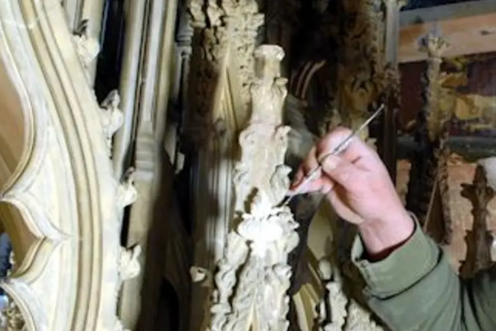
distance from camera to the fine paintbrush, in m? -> The camera is 1.80 m from the fine paintbrush.
